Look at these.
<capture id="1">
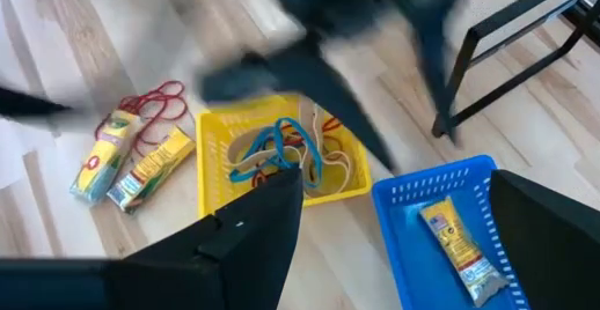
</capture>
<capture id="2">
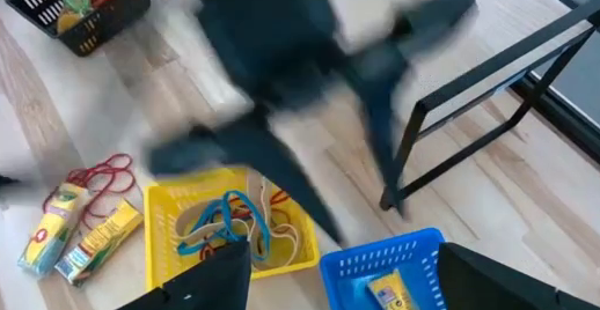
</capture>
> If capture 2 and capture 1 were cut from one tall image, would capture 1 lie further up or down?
down
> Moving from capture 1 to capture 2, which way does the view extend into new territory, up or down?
up
